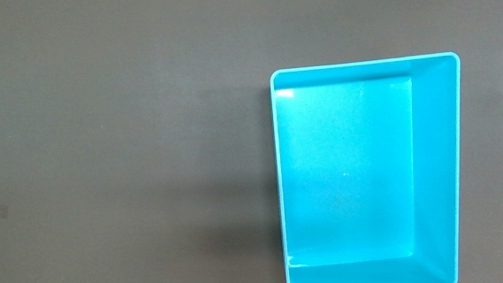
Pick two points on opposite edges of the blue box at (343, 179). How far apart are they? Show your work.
True span ≈ 25.3 cm
Edges: (278, 185), (458, 171)
Span in pixels = √((458 − 278)² + (185 − 171)²) = 181 px
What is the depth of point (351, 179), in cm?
55.9
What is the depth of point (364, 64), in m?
0.427
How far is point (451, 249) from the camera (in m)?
0.481
